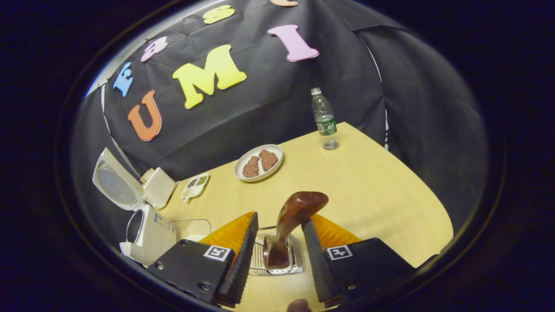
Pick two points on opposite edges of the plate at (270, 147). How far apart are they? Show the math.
Physical size ≈ 19.9 cm
Edge pixels: (235, 175), (282, 151)
Apparent size = √((282 − 235)² + (175 − 151)²) = 53 px
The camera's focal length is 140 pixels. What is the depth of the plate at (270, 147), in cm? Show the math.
Distance = focal length × physical size ÷ apparent size = 140 × 19.9 ÷ 53 = 52.6 cm
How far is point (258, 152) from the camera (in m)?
0.577
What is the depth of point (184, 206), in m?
0.450
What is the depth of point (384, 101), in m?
0.595
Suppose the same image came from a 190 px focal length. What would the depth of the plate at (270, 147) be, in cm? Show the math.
Distance = focal length × physical size ÷ apparent size = 190 × 19.9 ÷ 53 = 71.3 cm
